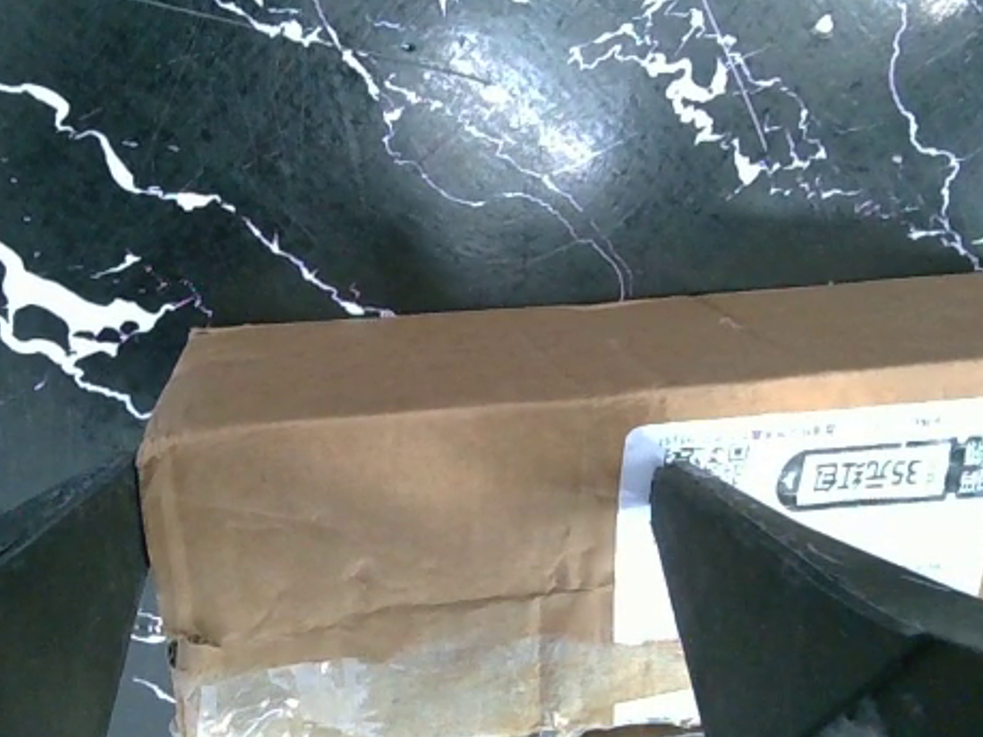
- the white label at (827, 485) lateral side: Right.
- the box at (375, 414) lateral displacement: Left 6 mm.
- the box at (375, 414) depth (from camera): 139 mm.
